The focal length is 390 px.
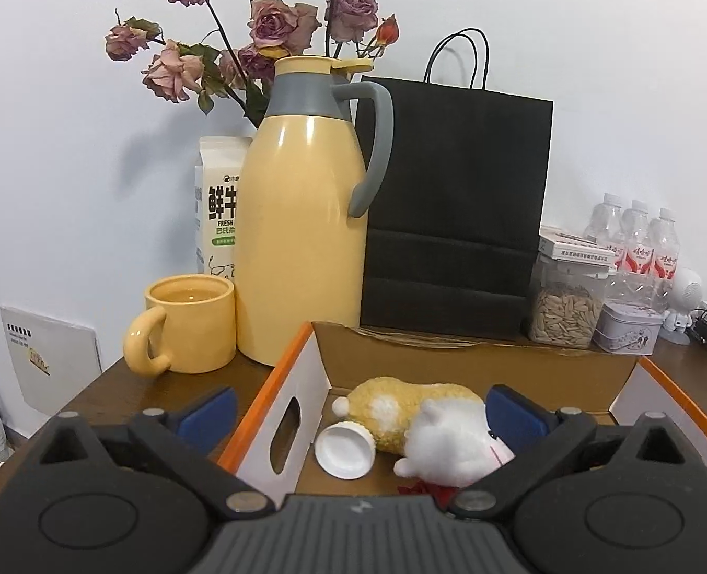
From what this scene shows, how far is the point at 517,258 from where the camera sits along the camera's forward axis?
472 millimetres

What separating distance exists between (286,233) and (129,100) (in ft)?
1.699

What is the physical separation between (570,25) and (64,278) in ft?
3.656

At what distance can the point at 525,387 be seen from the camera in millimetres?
327

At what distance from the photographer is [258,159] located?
0.347 meters

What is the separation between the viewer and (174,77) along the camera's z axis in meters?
0.348

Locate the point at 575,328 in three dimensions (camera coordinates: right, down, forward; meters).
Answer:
(0.305, 0.056, 0.474)

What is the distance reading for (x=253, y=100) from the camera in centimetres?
44.8

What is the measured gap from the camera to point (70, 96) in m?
0.584

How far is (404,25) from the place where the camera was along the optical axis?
1.650 feet

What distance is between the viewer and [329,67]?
0.329 meters

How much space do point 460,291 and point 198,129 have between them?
0.494 m

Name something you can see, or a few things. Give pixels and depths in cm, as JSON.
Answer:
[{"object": "white cap", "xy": [344, 448], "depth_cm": 25.0}, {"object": "open cardboard box", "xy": [470, 361], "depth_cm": 32.6}, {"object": "yellow thermos jug", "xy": [302, 215], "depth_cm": 34.7}, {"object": "seed jar", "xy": [566, 304], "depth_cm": 46.9}, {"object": "milk carton", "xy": [219, 220], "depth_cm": 44.0}, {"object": "black paper bag", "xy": [454, 205], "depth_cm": 47.3}]

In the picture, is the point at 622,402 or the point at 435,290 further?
the point at 435,290

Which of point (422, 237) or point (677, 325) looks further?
point (677, 325)

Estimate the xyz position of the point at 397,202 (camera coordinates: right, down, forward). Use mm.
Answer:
(55, -107, 484)

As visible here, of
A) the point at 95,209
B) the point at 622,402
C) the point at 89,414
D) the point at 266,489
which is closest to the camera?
the point at 266,489

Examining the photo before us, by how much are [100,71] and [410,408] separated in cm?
80.6
